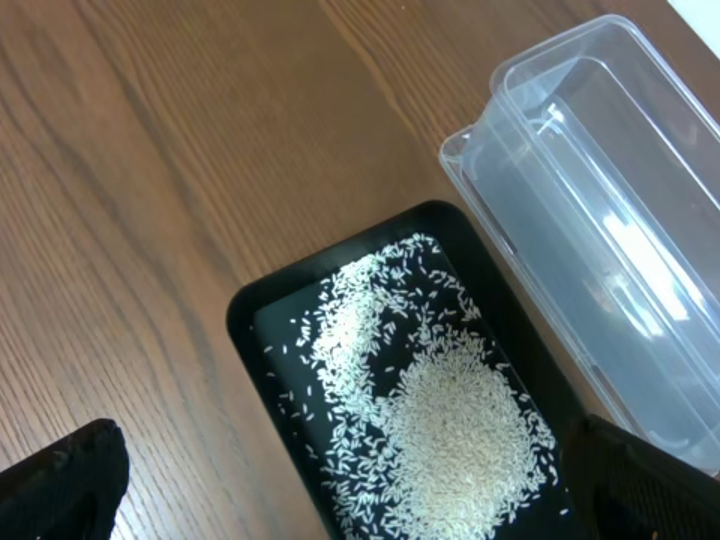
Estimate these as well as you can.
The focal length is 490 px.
Which side would I find the rice near x=458, y=429 on relative to my fingers, left or right? Tell me briefly. Right for the rice near x=458, y=429.
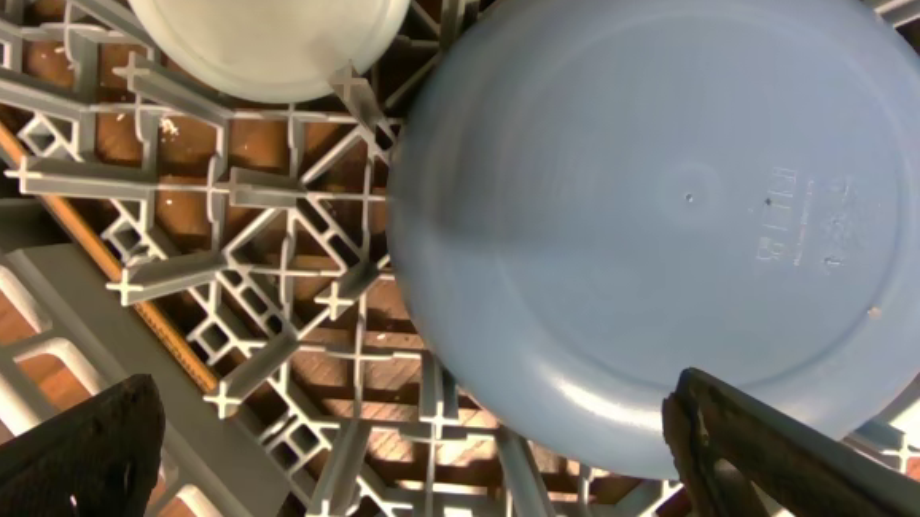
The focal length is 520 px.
Which side would I find the dark-blue dish near x=666, y=217 on relative to my fingers, left or right? Tell me briefly. Right for the dark-blue dish near x=666, y=217.
